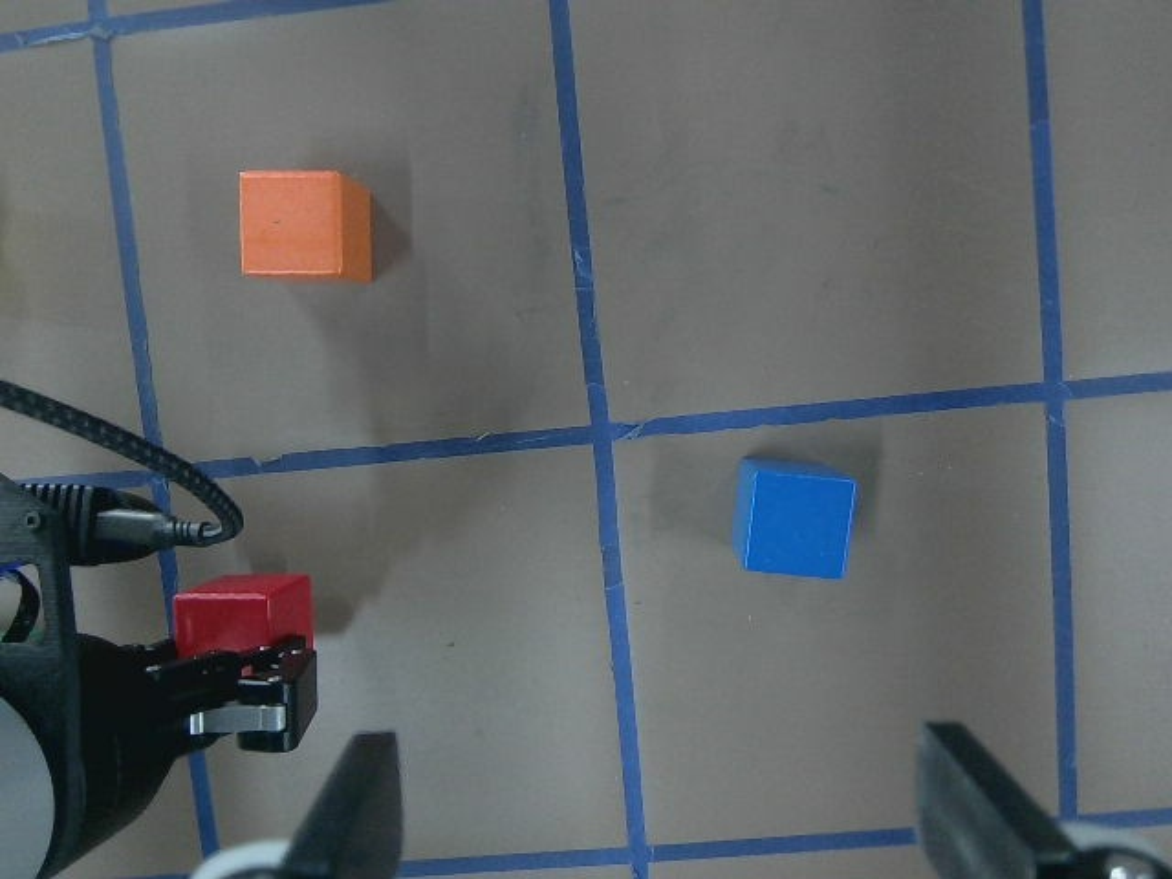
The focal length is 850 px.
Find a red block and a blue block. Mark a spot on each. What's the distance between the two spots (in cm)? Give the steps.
Red block: pixel (242, 612), depth ≈ 39.1 cm
Blue block: pixel (795, 508), depth ≈ 40.2 cm
Offset across the image ≈ 26.1 cm
Depth offset = 40.2 - 39.1 = 1.1 cm
Distance = sqrt(offset across the image^2 + depth offset^2) = sqrt(26.1^2 + 1.1^2) = 26.1 cm
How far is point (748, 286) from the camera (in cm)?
44.3
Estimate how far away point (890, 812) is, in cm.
46.8
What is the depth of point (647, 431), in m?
0.453
